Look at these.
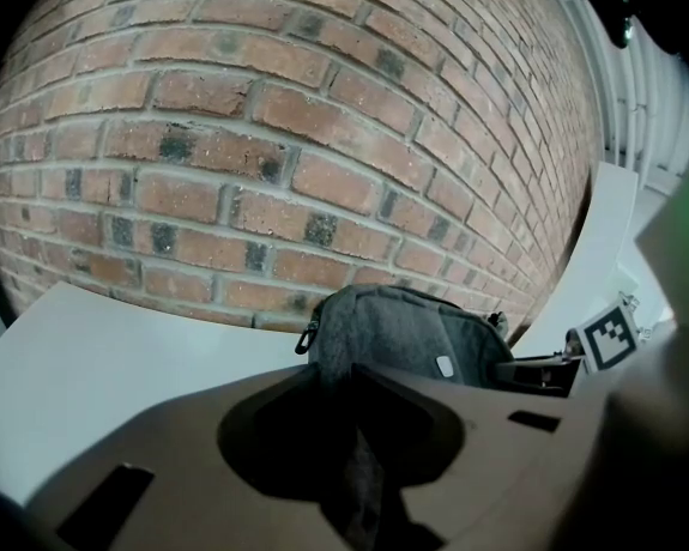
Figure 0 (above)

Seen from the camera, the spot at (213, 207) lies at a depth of seventeen centimetres.
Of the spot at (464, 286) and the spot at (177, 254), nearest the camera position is the spot at (177, 254).
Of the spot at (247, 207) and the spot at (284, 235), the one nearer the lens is the spot at (247, 207).
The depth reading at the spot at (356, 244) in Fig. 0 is twenty-five centimetres.
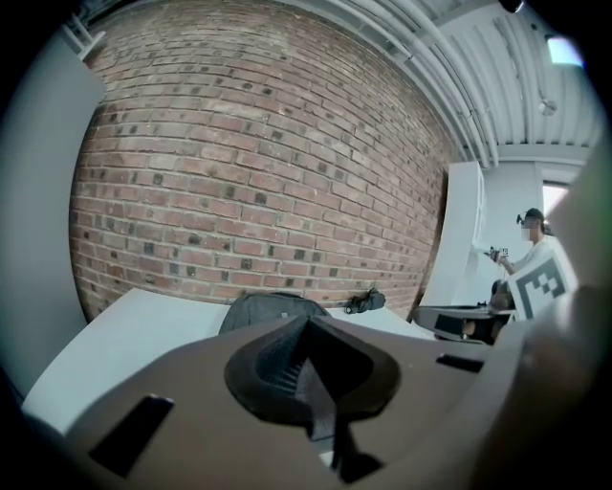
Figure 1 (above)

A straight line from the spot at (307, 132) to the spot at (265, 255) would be fifty centimetres long.
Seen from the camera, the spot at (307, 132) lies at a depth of forty-seven centimetres.
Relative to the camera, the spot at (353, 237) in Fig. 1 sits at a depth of sixty-four centimetres.
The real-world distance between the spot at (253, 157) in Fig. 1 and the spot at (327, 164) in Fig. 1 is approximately twenty-eight centimetres.
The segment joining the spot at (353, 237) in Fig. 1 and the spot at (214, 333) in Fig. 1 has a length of sixty-four centimetres.
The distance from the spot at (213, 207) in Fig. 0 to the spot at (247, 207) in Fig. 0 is four centimetres.
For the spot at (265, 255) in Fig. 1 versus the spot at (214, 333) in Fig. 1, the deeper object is the spot at (265, 255) in Fig. 1.
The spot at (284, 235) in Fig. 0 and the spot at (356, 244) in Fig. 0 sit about ten centimetres from each other.
